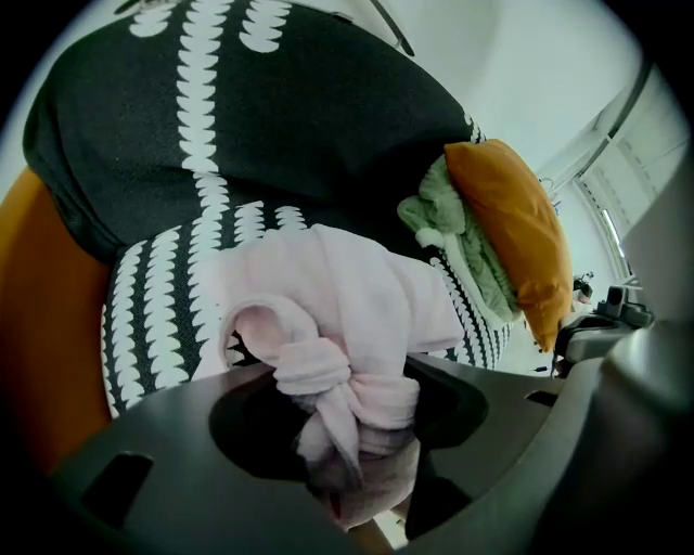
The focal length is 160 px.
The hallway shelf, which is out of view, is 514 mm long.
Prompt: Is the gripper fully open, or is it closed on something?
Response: It looks closed on a pale pink cloth.

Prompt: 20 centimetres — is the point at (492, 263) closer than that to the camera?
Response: nope

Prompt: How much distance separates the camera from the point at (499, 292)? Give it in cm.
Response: 31.1

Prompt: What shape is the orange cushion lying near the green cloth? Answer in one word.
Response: Rectangular

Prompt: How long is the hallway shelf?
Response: 514 mm

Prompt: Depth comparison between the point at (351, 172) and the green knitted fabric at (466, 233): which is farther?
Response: green knitted fabric at (466, 233)

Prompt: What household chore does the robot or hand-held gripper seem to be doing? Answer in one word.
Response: Laundry

